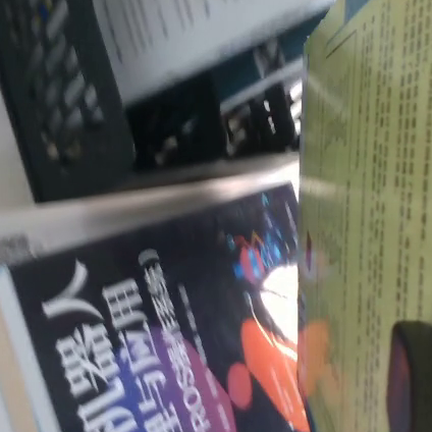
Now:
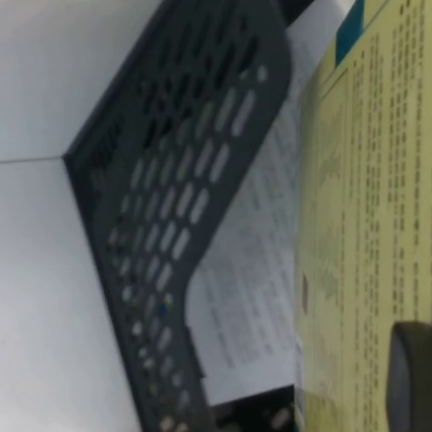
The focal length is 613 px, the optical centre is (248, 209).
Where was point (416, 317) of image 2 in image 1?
moved
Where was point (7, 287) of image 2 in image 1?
out of view
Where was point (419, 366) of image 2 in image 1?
on the gripper
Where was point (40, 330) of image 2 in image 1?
out of view
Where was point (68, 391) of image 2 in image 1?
out of view
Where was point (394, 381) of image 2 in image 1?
on the gripper
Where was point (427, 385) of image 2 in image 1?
on the gripper
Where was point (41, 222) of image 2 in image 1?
out of view
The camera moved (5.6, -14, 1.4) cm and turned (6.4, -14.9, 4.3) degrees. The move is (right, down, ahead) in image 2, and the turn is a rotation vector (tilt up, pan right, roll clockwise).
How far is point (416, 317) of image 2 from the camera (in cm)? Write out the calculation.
In image 1: it moved, so can't triangulate
Depth by eye ≈ 12.1 cm
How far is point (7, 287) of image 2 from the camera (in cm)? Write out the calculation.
In image 1: out of view, so can't triangulate
Depth by eye ≈ 42.0 cm
